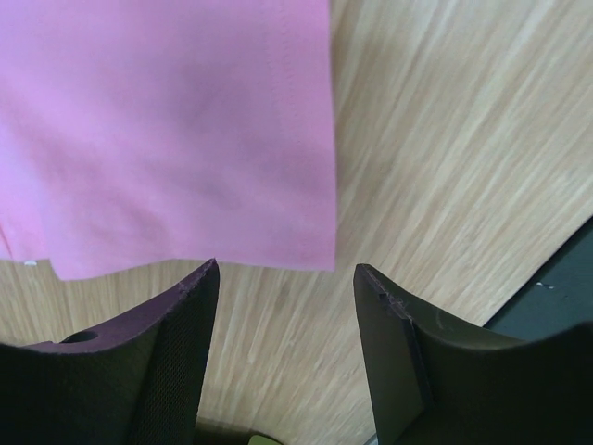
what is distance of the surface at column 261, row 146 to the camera 148 mm.
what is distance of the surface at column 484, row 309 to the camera 195 mm.
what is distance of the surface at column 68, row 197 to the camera 174 mm.
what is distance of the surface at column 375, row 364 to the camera 113 mm.
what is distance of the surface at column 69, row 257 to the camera 195 mm.
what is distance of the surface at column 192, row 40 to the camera 126 mm.
